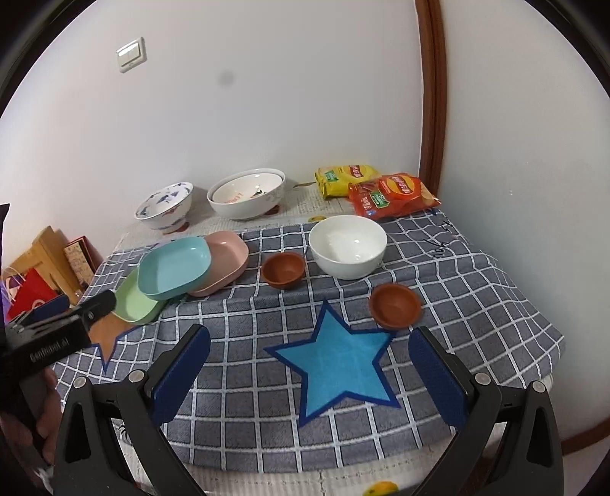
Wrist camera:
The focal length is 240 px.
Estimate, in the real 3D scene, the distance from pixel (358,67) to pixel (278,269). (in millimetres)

It comes to 556 millimeters.

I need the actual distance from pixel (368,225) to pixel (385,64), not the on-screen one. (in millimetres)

Best guess: 487 millimeters.

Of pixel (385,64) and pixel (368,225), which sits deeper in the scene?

Pixel (385,64) is deeper.

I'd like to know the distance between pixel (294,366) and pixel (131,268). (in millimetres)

It comes to 430 millimeters.

